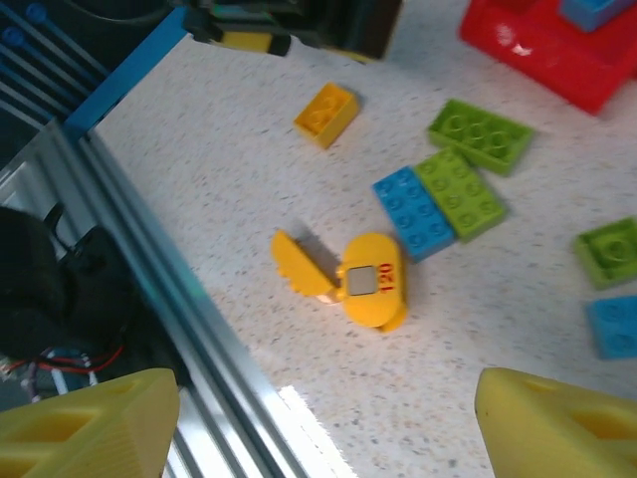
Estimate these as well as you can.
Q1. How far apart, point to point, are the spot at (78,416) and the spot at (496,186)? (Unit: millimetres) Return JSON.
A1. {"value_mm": 275}

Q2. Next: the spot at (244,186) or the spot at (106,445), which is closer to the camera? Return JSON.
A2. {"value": "spot at (106,445)"}

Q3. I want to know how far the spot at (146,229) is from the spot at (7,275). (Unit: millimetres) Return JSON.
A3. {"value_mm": 158}

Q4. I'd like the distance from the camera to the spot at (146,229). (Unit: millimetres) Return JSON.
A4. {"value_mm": 382}

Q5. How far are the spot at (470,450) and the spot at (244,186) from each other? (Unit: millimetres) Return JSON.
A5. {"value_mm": 267}

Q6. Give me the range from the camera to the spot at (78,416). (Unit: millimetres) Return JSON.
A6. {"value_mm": 70}

